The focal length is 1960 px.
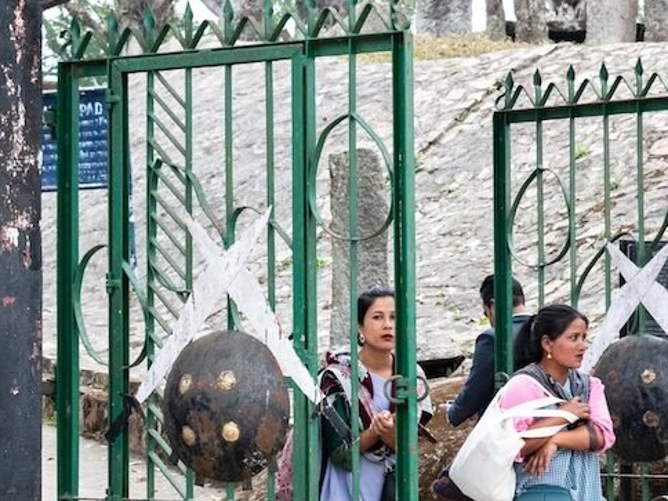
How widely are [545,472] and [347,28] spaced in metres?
1.69

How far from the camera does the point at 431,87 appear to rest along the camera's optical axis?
1865 centimetres

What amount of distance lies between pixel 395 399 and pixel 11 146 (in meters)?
1.46

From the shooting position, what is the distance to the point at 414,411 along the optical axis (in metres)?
6.21

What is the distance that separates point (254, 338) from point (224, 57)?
0.91 metres

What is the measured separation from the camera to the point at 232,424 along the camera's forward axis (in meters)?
6.03

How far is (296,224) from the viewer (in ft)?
20.6

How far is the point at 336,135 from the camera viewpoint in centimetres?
1753

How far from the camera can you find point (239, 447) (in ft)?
19.8

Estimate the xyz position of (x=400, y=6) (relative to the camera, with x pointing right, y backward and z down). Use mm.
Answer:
(214, -6244, -779)

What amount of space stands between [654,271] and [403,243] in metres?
1.81

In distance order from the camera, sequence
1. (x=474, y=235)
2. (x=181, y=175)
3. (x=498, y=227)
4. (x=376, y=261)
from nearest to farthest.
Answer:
(x=181, y=175) → (x=498, y=227) → (x=376, y=261) → (x=474, y=235)

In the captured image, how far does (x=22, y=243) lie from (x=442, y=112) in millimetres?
11802

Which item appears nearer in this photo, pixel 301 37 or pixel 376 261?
pixel 301 37

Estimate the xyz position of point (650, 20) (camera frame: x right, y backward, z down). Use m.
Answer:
(4.38, -27.00, -3.19)

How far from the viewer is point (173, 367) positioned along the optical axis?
20.5 feet

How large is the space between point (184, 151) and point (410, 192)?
0.78 m

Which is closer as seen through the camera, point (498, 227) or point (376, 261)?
point (498, 227)

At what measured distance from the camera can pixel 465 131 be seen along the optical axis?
17.3 m

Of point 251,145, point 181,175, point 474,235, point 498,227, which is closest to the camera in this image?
point 181,175

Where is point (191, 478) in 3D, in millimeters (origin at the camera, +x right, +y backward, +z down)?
(-461, -6337, 735)

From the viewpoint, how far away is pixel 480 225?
50.5 feet

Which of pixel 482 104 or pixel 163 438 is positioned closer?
pixel 163 438
